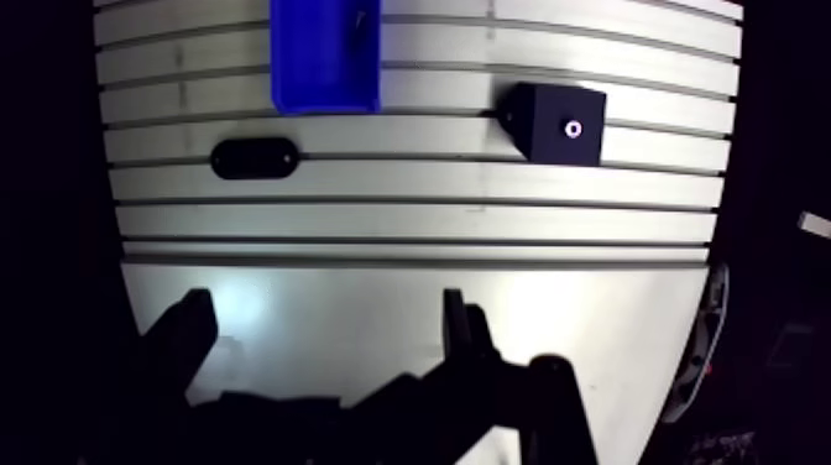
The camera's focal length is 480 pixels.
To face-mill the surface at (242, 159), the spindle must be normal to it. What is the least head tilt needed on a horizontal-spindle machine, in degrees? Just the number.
67

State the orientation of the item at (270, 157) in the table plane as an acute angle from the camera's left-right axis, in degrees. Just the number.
3

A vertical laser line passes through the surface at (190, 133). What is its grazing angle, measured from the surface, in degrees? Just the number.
90

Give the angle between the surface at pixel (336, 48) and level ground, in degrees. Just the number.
2

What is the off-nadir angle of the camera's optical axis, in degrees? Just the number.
20

